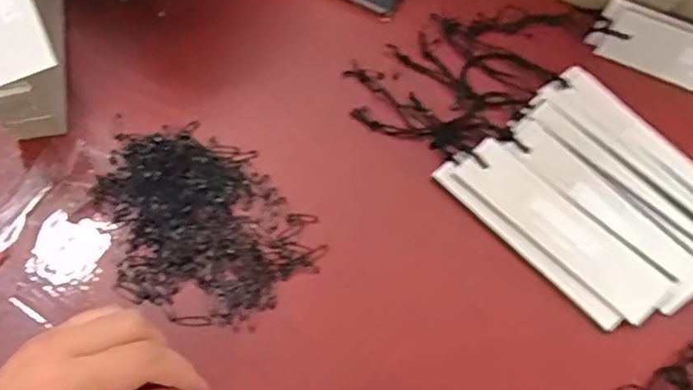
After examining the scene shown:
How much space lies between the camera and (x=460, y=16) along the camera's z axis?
0.477 meters

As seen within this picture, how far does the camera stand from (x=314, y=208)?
0.391m

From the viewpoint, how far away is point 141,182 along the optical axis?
1.238ft

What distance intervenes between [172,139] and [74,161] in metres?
0.063

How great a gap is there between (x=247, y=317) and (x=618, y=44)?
30.6 cm

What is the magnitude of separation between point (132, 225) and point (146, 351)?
0.103 metres

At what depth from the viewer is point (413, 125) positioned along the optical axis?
42.7 centimetres

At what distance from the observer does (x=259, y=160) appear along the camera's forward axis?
1.315 feet

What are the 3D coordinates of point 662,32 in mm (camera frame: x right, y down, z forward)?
(195, -102, 460)

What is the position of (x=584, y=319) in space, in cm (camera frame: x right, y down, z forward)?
(12.6, 6.9, 38.2)

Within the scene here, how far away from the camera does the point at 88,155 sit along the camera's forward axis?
0.386 m

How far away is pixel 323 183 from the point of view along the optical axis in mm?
399

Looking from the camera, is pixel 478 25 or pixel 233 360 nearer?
pixel 233 360

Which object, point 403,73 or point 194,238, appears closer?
point 194,238

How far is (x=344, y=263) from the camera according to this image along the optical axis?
0.376 m

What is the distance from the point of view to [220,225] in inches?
14.74

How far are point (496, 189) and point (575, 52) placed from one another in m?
0.136

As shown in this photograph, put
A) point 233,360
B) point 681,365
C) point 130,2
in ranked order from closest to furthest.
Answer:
point 233,360 → point 681,365 → point 130,2

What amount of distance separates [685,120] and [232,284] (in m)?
0.310

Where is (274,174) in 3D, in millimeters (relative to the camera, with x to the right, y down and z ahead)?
(-45, -12, 397)

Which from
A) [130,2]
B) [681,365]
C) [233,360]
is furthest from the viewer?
[130,2]

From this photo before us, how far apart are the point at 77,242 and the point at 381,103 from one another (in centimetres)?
21.1

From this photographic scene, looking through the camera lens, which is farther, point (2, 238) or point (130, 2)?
point (130, 2)
